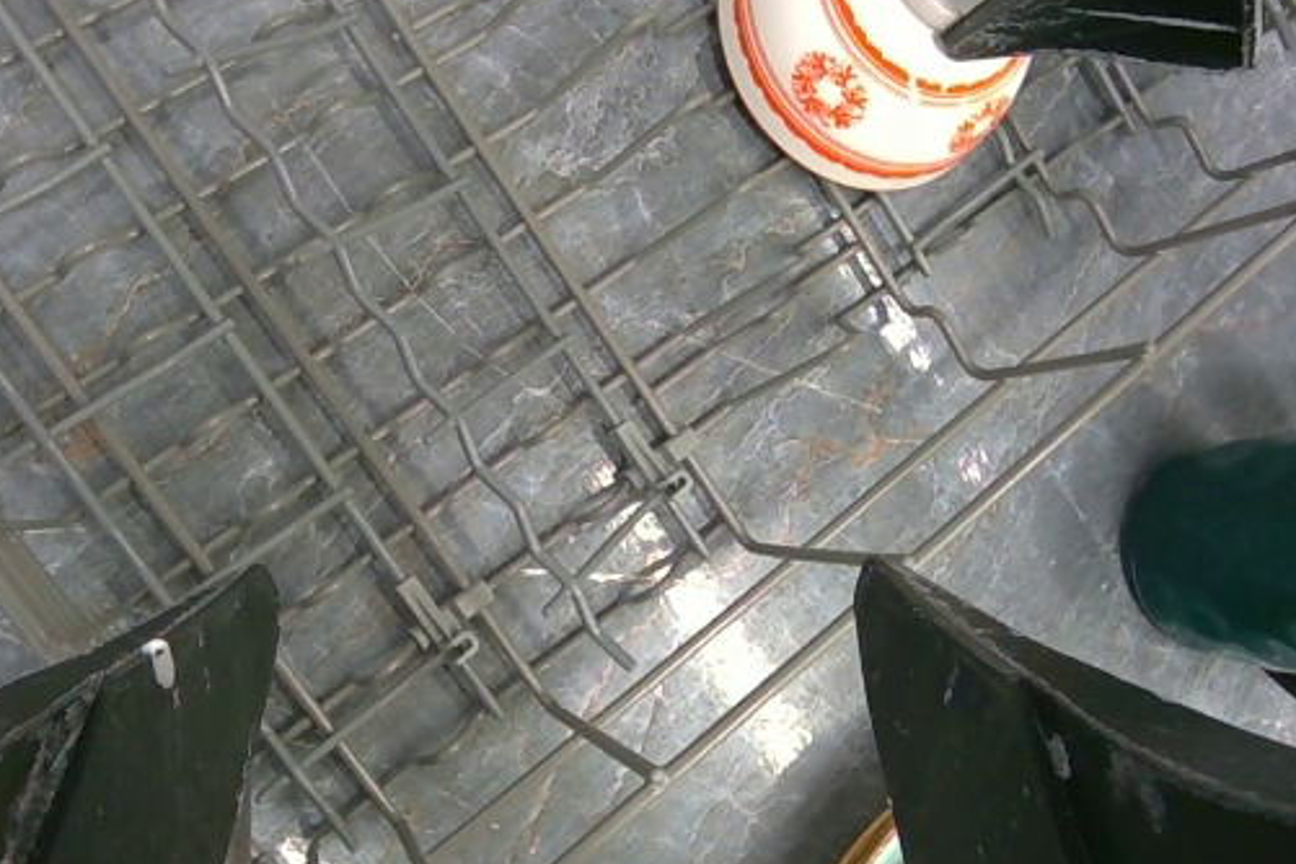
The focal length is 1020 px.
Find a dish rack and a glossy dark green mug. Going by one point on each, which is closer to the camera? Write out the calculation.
Dish rack: at (298, 208), depth ≈ 30.4 cm
Glossy dark green mug: at (1253, 544), depth ≈ 33.8 cm
Depths: 30.4 < 33.8
Answer: dish rack
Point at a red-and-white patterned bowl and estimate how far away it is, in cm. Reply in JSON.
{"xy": [847, 78], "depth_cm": 31.3}
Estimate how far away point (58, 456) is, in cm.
28.1
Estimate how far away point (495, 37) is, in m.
0.329
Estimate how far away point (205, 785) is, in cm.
12.2
